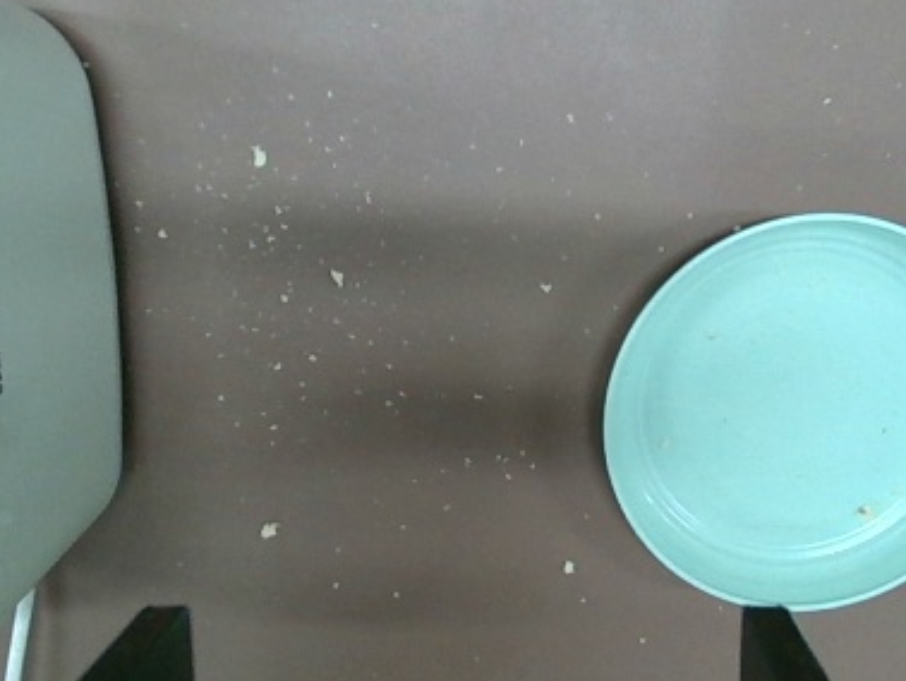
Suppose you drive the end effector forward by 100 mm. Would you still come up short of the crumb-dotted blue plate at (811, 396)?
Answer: Yes
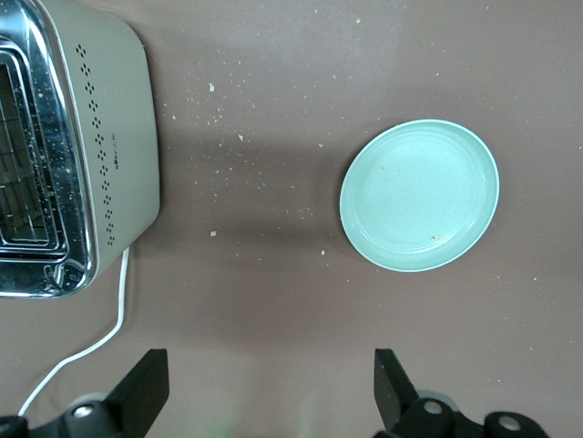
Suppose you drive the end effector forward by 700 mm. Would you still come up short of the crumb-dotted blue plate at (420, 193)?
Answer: No
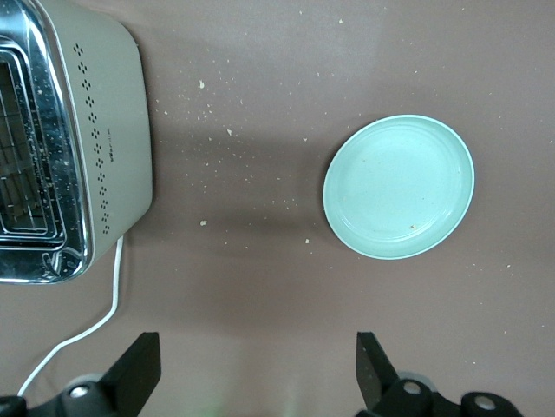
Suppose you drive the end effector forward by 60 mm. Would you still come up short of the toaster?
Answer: Yes
